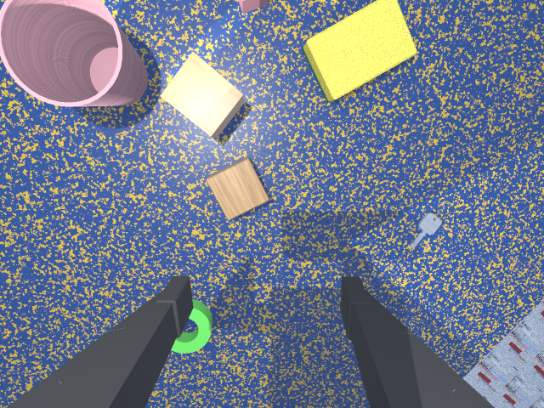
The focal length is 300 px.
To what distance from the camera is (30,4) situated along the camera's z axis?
0.221m

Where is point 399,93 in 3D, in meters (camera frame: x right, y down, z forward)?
(0.147, -0.127, 0.348)

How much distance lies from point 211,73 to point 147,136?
0.113 m

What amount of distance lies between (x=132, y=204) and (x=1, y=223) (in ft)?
0.468

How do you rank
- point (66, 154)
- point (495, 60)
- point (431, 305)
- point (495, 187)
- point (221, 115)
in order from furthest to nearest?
point (431, 305) > point (495, 187) > point (495, 60) > point (66, 154) > point (221, 115)

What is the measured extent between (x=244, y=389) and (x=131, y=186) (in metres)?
0.301

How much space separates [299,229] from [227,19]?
243mm

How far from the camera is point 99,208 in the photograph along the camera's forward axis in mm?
343

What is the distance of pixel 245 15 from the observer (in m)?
0.318

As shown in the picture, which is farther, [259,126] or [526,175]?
[526,175]

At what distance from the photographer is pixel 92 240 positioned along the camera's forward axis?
34.9cm

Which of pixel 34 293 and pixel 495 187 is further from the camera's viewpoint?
pixel 495 187

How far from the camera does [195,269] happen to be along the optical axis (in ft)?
1.205

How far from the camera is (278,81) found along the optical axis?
334 millimetres

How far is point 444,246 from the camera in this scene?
391 mm

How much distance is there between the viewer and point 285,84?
33.5cm

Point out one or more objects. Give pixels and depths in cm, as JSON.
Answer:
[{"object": "cup", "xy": [70, 53], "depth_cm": 27.9}, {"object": "key", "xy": [427, 227], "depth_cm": 38.1}, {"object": "block", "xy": [237, 188], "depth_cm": 30.5}, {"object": "sponge", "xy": [359, 48], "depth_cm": 30.8}]

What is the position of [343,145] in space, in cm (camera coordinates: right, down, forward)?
(8.4, -6.8, 35.4)
